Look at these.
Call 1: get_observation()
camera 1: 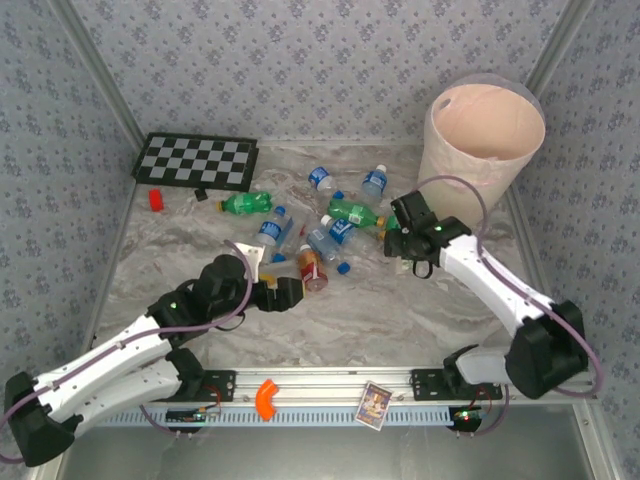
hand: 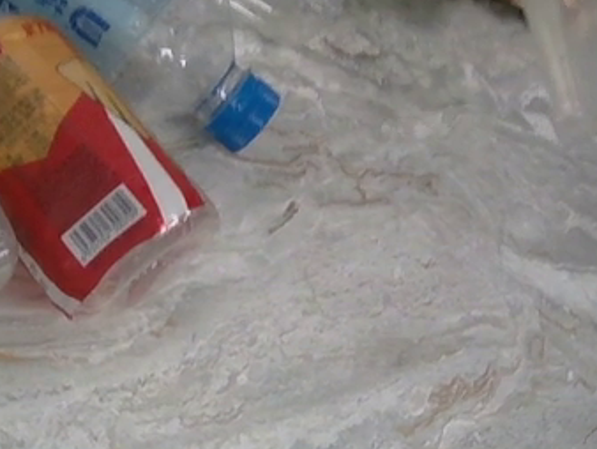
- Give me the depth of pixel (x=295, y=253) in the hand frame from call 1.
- Pixel (x=295, y=253) in the hand frame from call 1 sits about 0.322 meters away.
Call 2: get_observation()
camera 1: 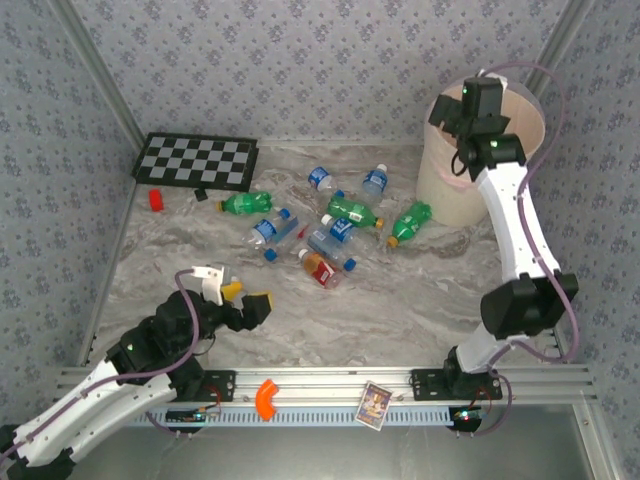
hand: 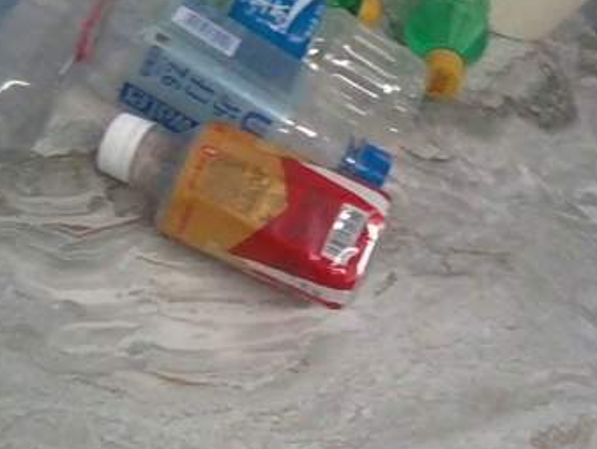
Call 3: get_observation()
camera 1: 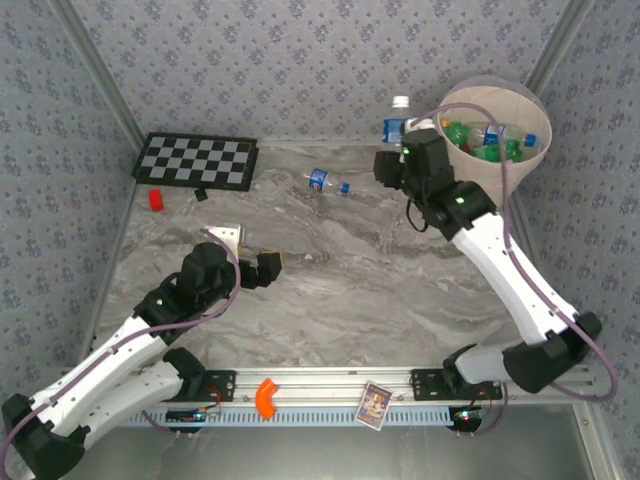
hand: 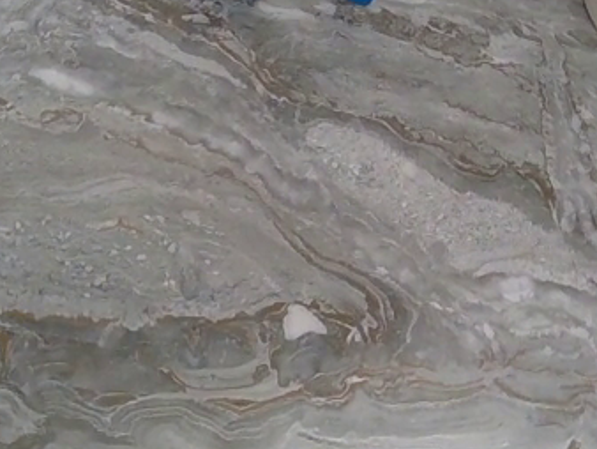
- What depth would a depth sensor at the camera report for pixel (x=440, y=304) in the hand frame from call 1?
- 0.364 meters, roughly.
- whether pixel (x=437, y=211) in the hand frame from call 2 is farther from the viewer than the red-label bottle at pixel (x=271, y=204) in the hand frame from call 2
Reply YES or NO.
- YES.
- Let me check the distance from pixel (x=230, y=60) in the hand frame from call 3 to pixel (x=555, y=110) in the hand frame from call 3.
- Looks like 0.234 meters.
